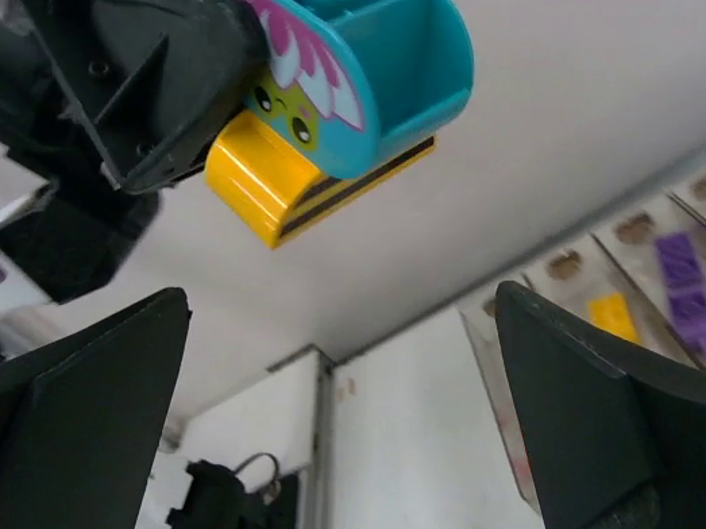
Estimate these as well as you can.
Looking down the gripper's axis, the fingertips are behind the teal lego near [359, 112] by 7 mm.
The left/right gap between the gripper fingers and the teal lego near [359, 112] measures 5 mm to the right.
